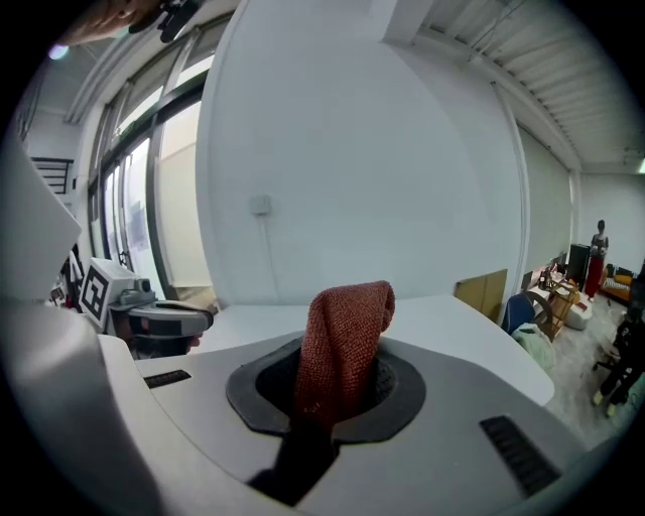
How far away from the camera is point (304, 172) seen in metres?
0.66

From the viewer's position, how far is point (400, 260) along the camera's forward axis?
29.45 inches

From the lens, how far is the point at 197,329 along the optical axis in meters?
0.13

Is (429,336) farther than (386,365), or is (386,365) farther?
(429,336)

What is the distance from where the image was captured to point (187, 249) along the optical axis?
39.93 inches

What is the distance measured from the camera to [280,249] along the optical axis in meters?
0.73

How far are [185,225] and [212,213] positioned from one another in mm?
636

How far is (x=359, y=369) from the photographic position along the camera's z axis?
0.07 meters

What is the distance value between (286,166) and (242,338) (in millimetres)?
765

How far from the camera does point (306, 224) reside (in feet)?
2.32

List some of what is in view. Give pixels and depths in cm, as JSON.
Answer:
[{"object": "cloth", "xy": [347, 339], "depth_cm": 7.4}]

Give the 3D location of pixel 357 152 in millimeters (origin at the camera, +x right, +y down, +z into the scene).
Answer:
(144, -493, 642)

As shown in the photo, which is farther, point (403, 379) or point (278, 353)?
point (278, 353)

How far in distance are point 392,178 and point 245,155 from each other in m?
0.74

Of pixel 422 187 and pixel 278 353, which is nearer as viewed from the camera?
pixel 278 353

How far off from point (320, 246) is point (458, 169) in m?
0.92

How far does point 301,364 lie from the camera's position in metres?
0.07

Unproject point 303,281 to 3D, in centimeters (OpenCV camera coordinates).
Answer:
(-11.6, 13.1, 75.3)
